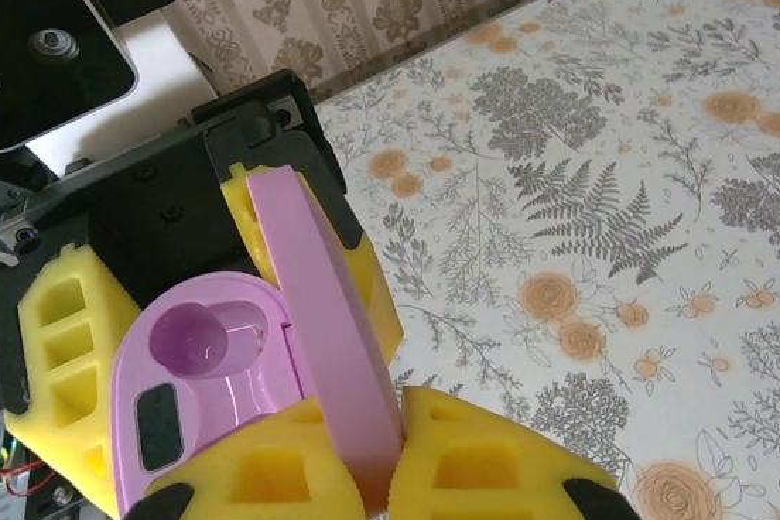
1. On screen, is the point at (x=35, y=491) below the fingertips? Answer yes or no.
Yes
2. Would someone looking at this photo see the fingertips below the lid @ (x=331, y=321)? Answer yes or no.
Yes
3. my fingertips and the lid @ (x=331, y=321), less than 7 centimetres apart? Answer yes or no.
Yes
